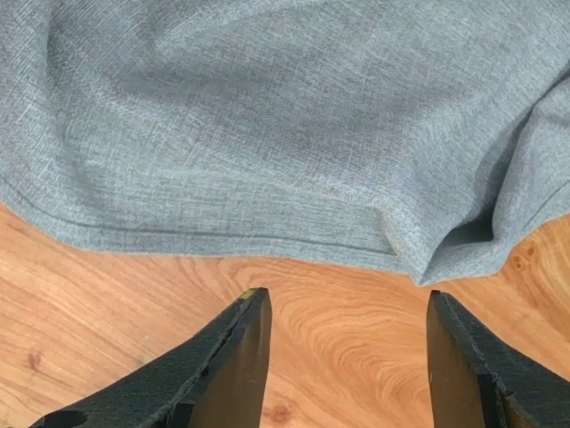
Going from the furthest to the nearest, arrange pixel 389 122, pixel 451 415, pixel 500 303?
pixel 500 303
pixel 389 122
pixel 451 415

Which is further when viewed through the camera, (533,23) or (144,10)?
(533,23)

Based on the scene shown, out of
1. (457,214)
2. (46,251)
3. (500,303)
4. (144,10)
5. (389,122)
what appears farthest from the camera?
(500,303)

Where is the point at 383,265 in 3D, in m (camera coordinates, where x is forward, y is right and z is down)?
(0.312, 0.051, 0.027)

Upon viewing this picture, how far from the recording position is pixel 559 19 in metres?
0.29

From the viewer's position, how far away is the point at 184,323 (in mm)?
291

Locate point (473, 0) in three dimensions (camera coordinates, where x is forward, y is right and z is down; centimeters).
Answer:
(26.9, 8.5, -9.6)

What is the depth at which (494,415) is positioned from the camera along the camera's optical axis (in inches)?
3.03

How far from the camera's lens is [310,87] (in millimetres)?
264

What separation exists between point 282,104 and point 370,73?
0.144 feet

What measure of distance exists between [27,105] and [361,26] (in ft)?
0.44

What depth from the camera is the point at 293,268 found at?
30.2 cm

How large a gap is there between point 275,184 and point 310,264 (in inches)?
2.25

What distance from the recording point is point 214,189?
26.2 centimetres

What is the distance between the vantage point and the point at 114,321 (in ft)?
0.91

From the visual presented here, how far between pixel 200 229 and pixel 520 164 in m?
0.17

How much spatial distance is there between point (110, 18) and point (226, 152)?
6.3cm

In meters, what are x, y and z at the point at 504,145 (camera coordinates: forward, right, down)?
(0.319, 0.118, -0.037)

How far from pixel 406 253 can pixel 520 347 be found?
0.16m

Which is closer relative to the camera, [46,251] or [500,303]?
[46,251]

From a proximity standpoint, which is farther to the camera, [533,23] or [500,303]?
[500,303]

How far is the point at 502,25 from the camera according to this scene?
28.4 cm

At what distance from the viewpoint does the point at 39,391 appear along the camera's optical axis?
0.909 feet
